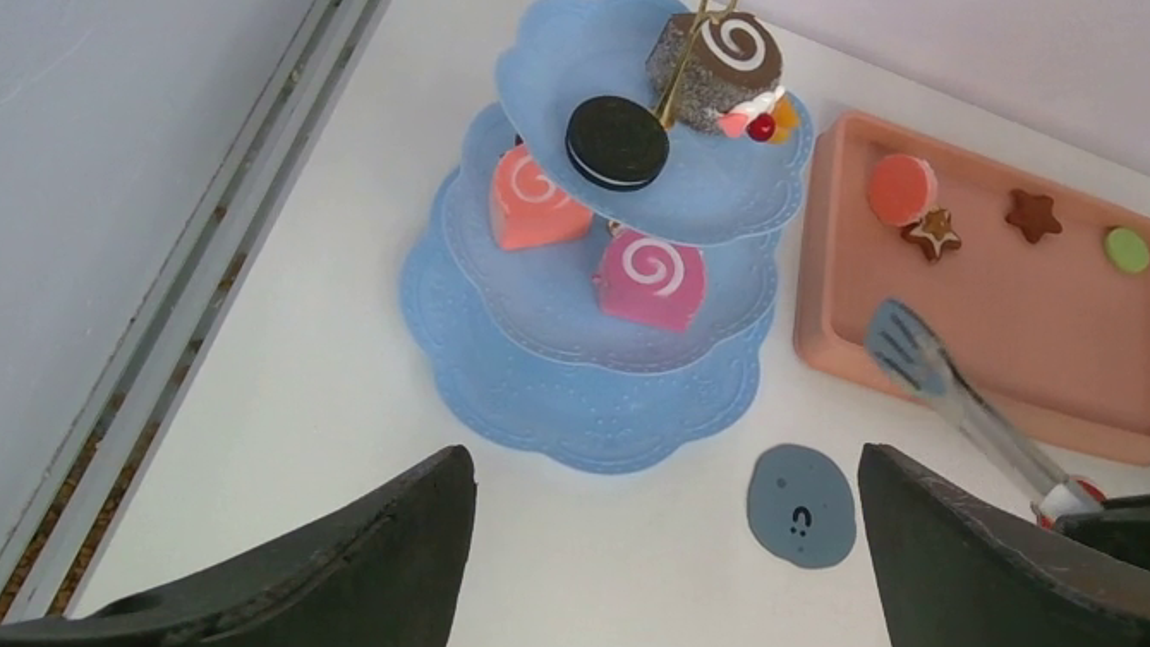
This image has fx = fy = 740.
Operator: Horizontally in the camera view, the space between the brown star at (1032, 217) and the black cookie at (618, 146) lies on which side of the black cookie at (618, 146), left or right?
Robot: right
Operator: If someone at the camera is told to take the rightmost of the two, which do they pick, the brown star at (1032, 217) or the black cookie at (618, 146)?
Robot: the brown star
